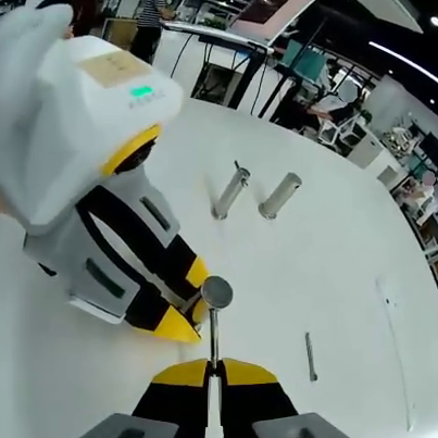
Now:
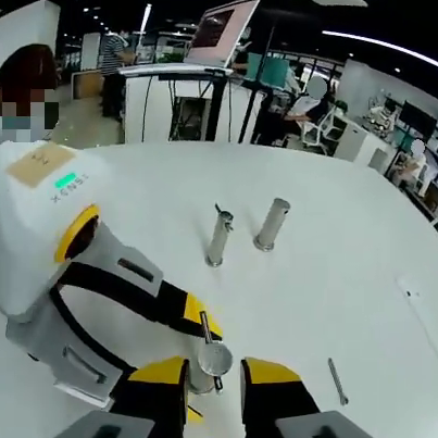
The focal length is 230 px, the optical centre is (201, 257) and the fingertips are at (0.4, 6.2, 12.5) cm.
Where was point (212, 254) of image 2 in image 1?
[219, 207]
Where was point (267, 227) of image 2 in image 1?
[276, 197]
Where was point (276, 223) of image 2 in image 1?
[285, 195]
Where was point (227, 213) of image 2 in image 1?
[245, 170]
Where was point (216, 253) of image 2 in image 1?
[223, 207]
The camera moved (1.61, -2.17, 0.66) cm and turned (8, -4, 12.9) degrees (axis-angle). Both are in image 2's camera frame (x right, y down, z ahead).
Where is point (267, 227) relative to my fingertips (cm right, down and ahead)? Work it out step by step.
Match in image 1: (276, 197)
Lens distortion: too large to triangulate
Depth ≈ 25.5 cm
Right of the camera ≈ 7.6 cm
Down from the camera ≈ -3.5 cm
Offset = (right, down, depth) - fingertips = (7.6, -3.5, 25.5) - (0.4, 6.2, 12.5) = (7.2, -9.7, 13.0) cm
Is that point where the fingertips would close? no
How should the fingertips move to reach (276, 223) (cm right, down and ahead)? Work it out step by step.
Match in image 1: (285, 195)
Lens distortion: too large to triangulate
Depth ≈ 24.6 cm
Right of the camera ≈ 8.4 cm
Down from the camera ≈ -3.9 cm
Offset = (right, down, depth) - fingertips = (8.4, -3.9, 24.6) - (0.4, 6.2, 12.5) = (8.0, -10.1, 12.1) cm
Is that point where the fingertips would close? no
